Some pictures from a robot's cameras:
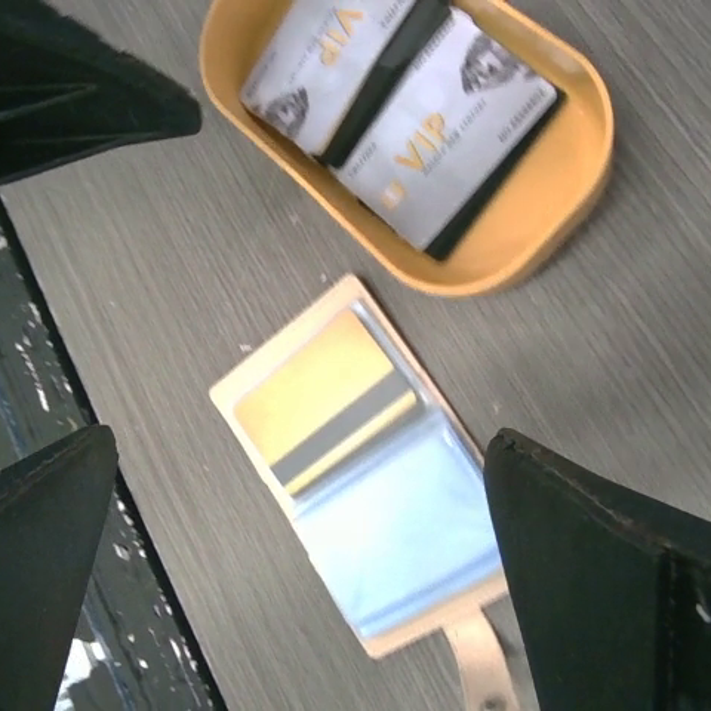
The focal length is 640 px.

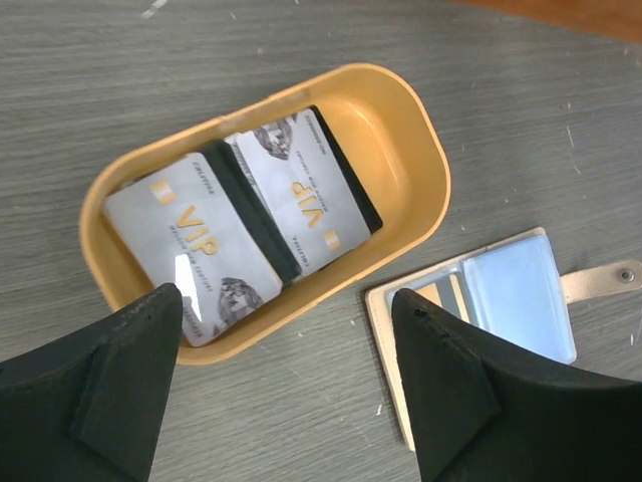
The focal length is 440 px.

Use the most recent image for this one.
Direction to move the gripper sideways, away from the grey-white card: right.
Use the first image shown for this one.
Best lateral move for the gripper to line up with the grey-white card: right.
